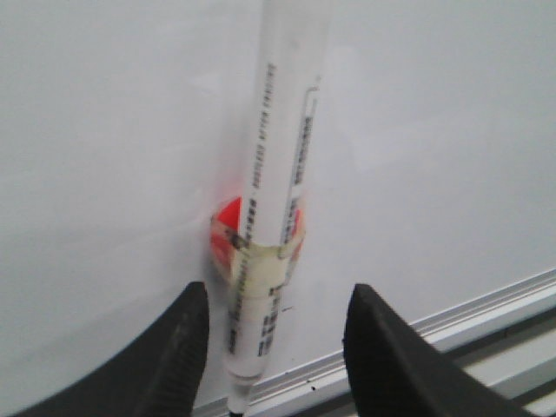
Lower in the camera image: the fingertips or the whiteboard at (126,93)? the fingertips
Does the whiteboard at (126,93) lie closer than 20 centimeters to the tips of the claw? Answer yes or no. yes
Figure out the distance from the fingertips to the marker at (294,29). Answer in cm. 7.2
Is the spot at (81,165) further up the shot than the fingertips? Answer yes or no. yes
